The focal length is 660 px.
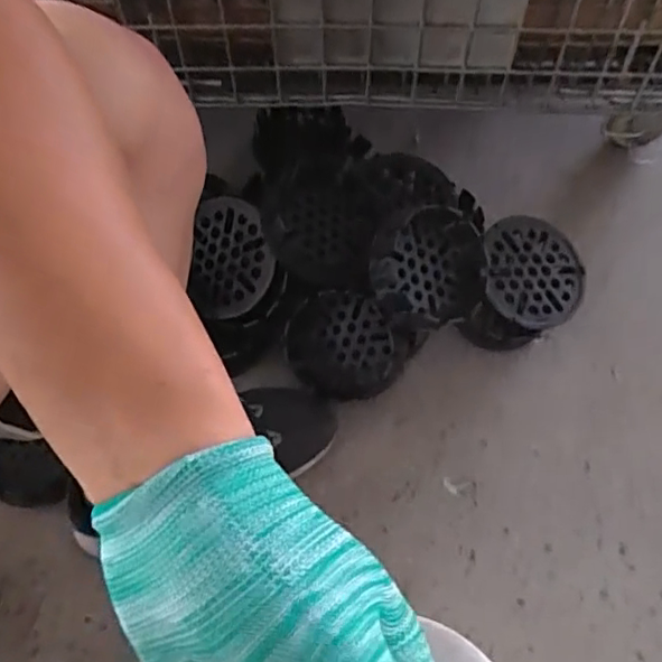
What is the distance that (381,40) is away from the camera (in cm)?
67.0

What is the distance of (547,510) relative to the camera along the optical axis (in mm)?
702

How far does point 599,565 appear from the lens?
0.674 meters

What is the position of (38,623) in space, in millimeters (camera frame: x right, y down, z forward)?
(-298, 298, 675)

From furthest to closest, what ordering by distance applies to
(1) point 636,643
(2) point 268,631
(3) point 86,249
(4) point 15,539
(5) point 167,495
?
(4) point 15,539 → (1) point 636,643 → (3) point 86,249 → (5) point 167,495 → (2) point 268,631

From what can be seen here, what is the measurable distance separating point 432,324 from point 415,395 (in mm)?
104

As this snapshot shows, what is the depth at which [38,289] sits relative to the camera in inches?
8.91

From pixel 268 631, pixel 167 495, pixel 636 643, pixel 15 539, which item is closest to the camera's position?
pixel 268 631

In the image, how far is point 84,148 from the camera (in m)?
0.245

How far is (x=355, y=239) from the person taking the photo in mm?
697

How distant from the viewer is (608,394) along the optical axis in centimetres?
74.9

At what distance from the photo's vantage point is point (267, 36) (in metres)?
0.667

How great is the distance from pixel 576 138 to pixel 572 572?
1.653 ft

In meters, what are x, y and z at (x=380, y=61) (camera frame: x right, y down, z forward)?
(0.051, -0.281, 0.687)

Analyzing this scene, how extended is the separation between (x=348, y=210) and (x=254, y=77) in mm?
185

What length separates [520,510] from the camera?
2.305 feet

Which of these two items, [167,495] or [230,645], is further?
[167,495]

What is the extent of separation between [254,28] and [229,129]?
7.96 inches

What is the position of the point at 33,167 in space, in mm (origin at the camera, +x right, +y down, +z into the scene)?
(-106, -58, 235)

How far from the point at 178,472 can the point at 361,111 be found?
0.730m

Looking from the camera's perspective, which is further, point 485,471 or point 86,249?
point 485,471

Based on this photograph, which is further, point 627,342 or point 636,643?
point 627,342

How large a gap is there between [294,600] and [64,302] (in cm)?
12.2
